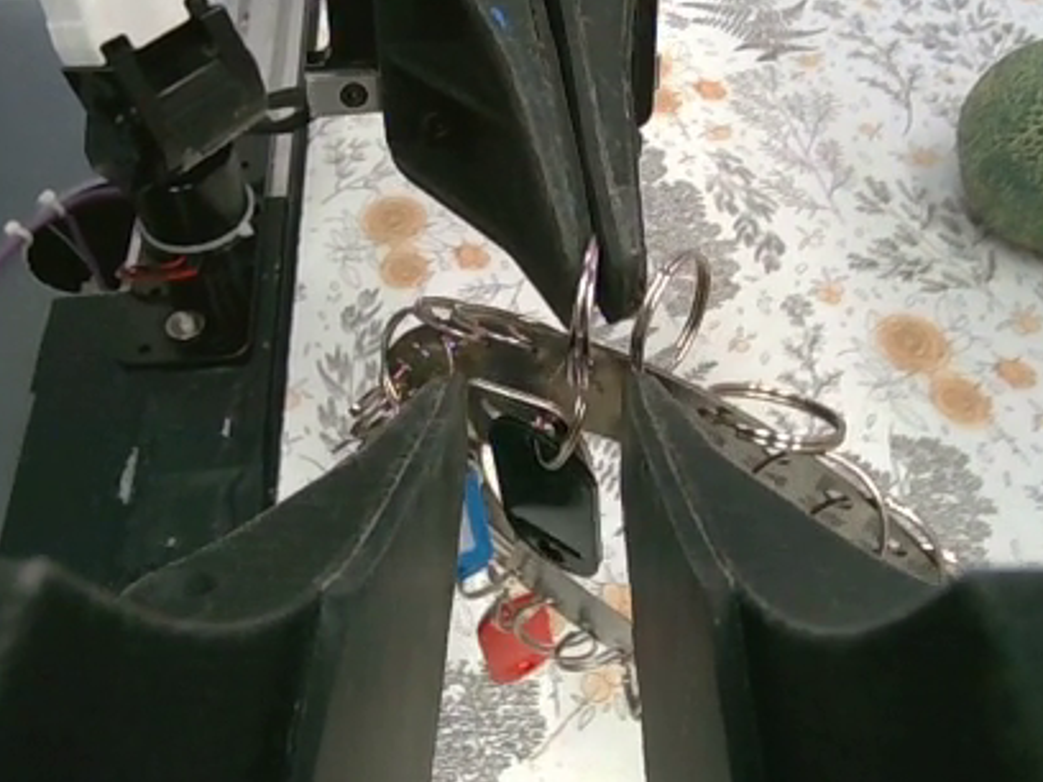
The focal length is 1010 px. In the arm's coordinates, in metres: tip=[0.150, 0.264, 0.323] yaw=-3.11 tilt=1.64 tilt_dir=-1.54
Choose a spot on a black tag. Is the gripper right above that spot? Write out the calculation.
Black tag: at (553, 504)
Going straight down, the gripper lands at: (538, 490)
Error right in the image ≈ 0.003 m
Error up in the image ≈ 0.001 m
Image right, in the arm's axes = (cos(yaw), sin(yaw)) = (cos(-3.11), sin(-3.11)) = (-1.000, -0.032)
Image up, in the arm's axes = (-sin(yaw), cos(yaw)) = (0.032, -1.000)
Move = error right × image right + error up × image up = 0.003 × (-1.000, -0.032) + 0.001 × (0.032, -1.000) = (-0.003, -0.001) m
Target = tip + move = (0.150, 0.264) + (-0.003, -0.001) = (0.147, 0.263) m
Length of the move = √((-0.003)² + (-0.001)²) = 0.003 m
Lined up (within 0.02 m)? 0.003 < 0.02, so yes
